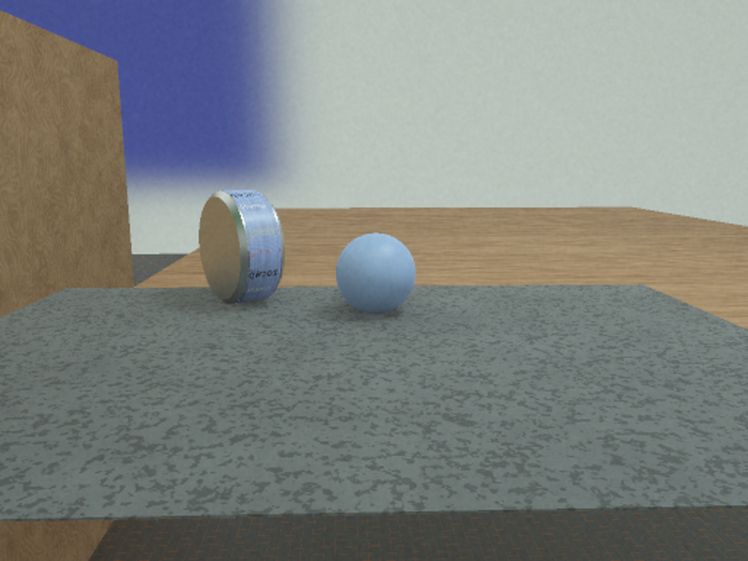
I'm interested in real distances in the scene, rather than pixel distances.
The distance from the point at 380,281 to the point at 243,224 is 0.105 meters.
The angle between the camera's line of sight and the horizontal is 11°.
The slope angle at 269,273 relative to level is 68°.
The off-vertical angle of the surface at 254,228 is 24°.
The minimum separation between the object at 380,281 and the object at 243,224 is 0.040 meters.
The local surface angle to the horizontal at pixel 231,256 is 90°.
